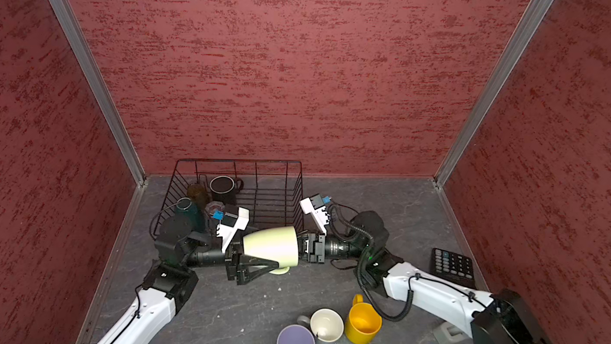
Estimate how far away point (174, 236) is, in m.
0.553
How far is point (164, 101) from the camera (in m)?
1.019
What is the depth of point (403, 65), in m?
0.928
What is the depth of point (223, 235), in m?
0.612
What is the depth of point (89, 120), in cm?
95.6
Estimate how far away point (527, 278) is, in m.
0.853
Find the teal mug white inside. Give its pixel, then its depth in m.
(185, 208), 0.957 m
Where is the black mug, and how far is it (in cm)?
(224, 188), 104.3 cm
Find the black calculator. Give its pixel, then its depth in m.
(458, 267), 0.973 m
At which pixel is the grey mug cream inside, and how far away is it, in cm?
(328, 324), 85.9 cm
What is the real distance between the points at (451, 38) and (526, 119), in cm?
30.3
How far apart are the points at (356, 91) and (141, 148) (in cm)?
78.8
